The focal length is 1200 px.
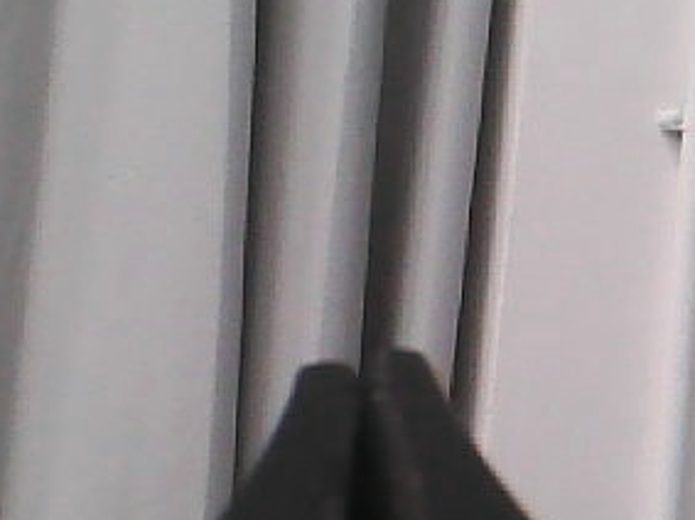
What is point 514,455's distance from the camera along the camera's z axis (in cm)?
77.4

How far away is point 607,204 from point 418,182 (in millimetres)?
122

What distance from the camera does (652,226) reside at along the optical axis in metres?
0.772

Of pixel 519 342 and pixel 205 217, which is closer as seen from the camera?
pixel 205 217

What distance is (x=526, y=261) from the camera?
763 mm

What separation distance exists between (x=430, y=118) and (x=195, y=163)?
0.153m

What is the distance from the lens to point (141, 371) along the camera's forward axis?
73.4 centimetres

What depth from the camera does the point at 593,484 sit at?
30.79 inches

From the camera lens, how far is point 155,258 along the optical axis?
2.380ft

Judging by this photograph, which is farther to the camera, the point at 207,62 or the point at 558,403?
the point at 558,403

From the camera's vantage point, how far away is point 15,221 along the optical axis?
732mm

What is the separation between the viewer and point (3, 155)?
0.720 metres

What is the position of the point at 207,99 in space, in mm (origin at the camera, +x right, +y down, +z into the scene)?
(-83, -95, 704)

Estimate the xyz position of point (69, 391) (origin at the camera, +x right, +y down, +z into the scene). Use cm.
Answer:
(-16.6, 7.7, 74.1)

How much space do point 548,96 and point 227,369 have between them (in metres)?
0.262

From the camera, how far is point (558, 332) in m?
0.770

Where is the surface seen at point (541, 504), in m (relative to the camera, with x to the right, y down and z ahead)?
(0.122, 0.152, 0.779)

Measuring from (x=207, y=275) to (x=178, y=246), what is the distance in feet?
0.082

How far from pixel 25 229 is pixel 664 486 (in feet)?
1.401

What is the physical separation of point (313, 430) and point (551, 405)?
0.691 meters
